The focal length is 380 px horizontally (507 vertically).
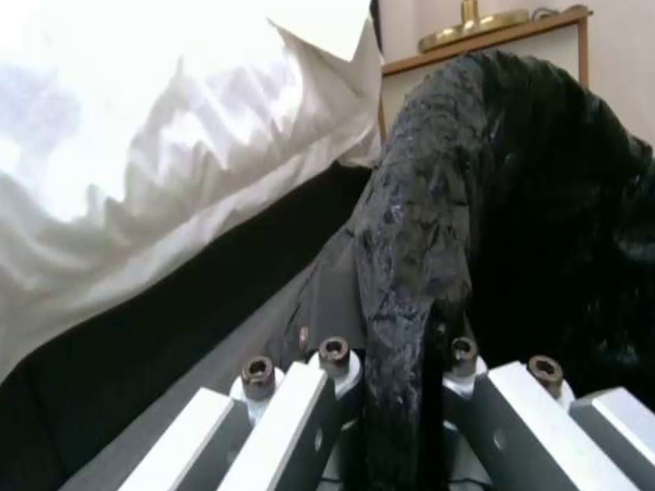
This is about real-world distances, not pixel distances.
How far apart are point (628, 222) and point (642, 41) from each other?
916mm

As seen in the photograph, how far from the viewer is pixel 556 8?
911 mm

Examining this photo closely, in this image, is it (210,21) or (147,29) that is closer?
(147,29)

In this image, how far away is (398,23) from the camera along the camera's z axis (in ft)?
3.580

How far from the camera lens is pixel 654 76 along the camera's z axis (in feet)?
2.764

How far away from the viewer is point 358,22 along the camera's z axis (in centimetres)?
57.0

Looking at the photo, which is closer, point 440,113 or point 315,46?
point 440,113

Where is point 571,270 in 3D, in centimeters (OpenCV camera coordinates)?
(13.7, 1.1, 20.8)

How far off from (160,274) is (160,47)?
18.3cm

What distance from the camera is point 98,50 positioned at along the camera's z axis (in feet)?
1.190

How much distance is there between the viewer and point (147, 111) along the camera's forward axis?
387 mm

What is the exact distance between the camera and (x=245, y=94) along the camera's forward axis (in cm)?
50.6

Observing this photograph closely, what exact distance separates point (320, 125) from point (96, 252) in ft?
1.281

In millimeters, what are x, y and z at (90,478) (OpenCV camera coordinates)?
(-229, 169, 371)

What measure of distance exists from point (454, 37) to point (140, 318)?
2.220 ft

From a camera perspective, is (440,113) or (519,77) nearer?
(440,113)

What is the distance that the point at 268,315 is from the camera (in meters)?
0.615

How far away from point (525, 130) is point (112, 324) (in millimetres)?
388

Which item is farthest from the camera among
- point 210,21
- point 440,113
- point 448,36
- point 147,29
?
point 448,36

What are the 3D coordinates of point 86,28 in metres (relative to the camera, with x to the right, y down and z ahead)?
(-0.220, -0.148, 0.359)

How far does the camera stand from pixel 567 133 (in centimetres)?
17.7

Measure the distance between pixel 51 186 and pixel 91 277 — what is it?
0.214 ft

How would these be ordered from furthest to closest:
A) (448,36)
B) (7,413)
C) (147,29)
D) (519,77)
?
1. (448,36)
2. (147,29)
3. (7,413)
4. (519,77)
